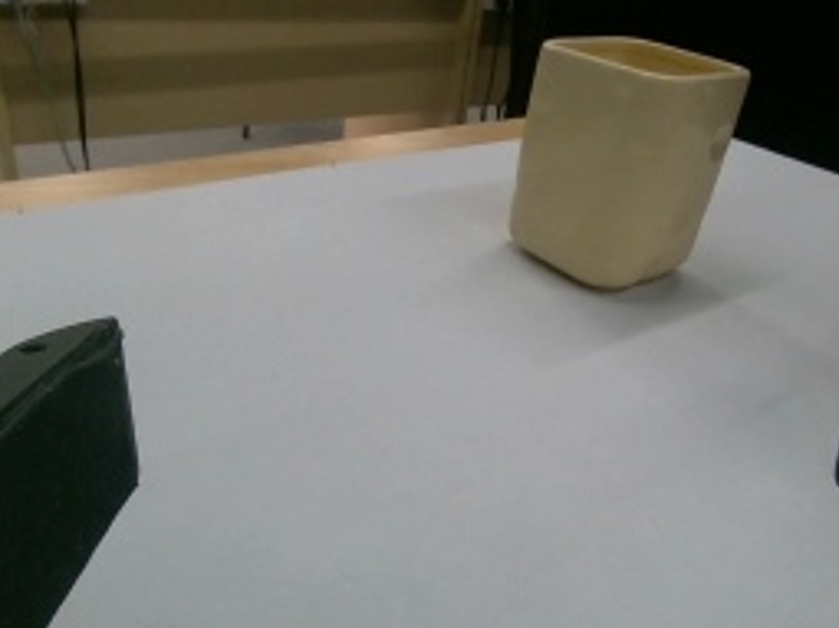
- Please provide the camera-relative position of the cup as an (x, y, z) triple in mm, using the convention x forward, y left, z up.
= (332, -100, 84)
